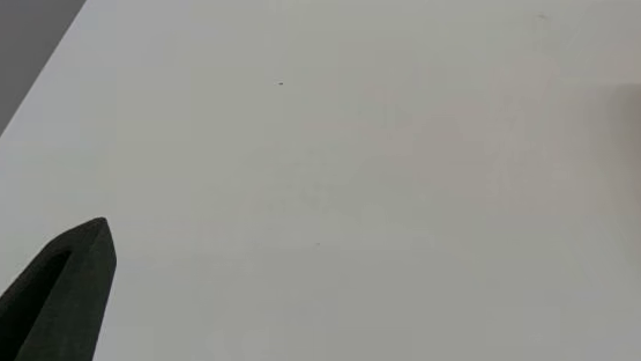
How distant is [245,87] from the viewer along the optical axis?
524 millimetres

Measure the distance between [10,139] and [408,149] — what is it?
9.87 inches

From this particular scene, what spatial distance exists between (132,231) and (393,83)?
211 millimetres

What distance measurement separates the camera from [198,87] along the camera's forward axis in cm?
52.6

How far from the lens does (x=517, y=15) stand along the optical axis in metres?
0.593

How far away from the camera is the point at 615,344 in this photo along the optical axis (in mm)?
335

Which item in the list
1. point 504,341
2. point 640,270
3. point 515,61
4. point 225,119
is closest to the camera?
point 504,341

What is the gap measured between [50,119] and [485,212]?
28.8cm

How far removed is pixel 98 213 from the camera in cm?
42.3

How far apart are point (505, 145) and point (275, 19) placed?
0.749 feet

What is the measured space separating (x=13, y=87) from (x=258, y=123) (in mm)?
456

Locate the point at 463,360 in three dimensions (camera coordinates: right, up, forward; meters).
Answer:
(0.065, -0.082, 0.331)

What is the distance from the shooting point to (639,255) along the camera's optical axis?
0.381 meters

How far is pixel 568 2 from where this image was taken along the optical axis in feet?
1.997

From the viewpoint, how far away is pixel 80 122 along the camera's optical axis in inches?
19.56

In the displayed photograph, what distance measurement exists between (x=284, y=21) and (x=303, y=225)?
0.238 m

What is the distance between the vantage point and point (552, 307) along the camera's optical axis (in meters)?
0.354

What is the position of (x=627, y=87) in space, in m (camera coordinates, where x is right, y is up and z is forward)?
(0.209, 0.063, 0.509)

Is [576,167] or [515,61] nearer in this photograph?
[576,167]

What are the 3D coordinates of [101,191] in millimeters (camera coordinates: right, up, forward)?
(-127, -7, 439)

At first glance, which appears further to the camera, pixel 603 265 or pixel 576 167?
pixel 576 167

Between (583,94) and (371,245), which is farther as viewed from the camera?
(583,94)

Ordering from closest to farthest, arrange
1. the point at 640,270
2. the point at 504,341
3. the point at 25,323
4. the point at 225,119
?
the point at 25,323, the point at 504,341, the point at 640,270, the point at 225,119
